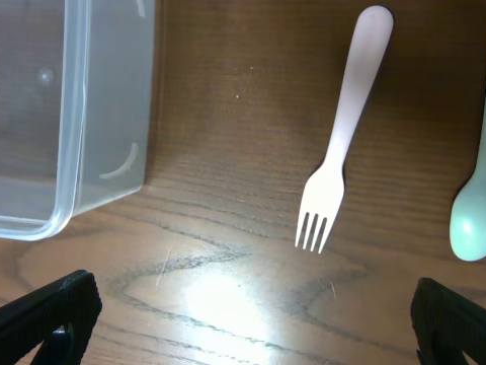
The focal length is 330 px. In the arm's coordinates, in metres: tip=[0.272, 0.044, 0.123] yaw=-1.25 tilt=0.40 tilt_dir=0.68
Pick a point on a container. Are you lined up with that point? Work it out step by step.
Container: pixel (41, 62)
Where the gripper would land: (279, 221)
Offset right in the image ~ -0.177 m
Offset up in the image ~ 0.114 m
Image right, in the arm's axes = (cos(yaw), sin(yaw)) = (cos(-1.25), sin(-1.25)) = (0.315, -0.949)
Image up, in the arm's axes = (-sin(yaw), cos(yaw)) = (0.949, 0.315)
Move = offset right * image right + offset up * image up = -0.177 * (0.315, -0.949) + 0.114 * (0.949, 0.315) = (0.052, 0.204) m
Goal = tip + move = (0.272, 0.044) + (0.052, 0.204) = (0.324, 0.248) m
Length of the move = sqrt(0.052**2 + 0.204**2) = 0.211 m
Lined up (within 0.02 m)? 0.211 >= 0.02, so no
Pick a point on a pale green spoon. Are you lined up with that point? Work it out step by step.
Pale green spoon: pixel (481, 212)
Where the gripper would land: (279, 221)
Offset right in the image ~ 0.126 m
Offset up in the image ~ 0.011 m
Image right, in the arm's axes = (cos(yaw), sin(yaw)) = (cos(-1.25), sin(-1.25)) = (0.315, -0.949)
Image up, in the arm's axes = (-sin(yaw), cos(yaw)) = (0.949, 0.315)
Move = offset right * image right + offset up * image up = 0.126 * (0.315, -0.949) + 0.011 * (0.949, 0.315) = (0.050, -0.116) m
Goal = tip + move = (0.272, 0.044) + (0.050, -0.116) = (0.322, -0.072) m
Length of the move = sqrt(0.050**2 + (-0.116)**2) = 0.126 m
Lined up (within 0.02 m)? 0.126 >= 0.02, so no
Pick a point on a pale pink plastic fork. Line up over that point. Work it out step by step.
Pale pink plastic fork: pixel (321, 201)
Where the gripper would land: (279, 221)
Offset right in the image ~ 0.028 m
Offset up in the image ~ 0.015 m
Image right, in the arm's axes = (cos(yaw), sin(yaw)) = (cos(-1.25), sin(-1.25)) = (0.315, -0.949)
Image up, in the arm's axes = (-sin(yaw), cos(yaw)) = (0.949, 0.315)
Move = offset right * image right + offset up * image up = 0.028 * (0.315, -0.949) + 0.015 * (0.949, 0.315) = (0.023, -0.022) m
Goal = tip + move = (0.272, 0.044) + (0.023, -0.022) = (0.295, 0.022) m
Length of the move = sqrt(0.023**2 + (-0.022)**2) = 0.032 m
Lined up to begin with (within 0.02 m)? 0.032 >= 0.02, so no
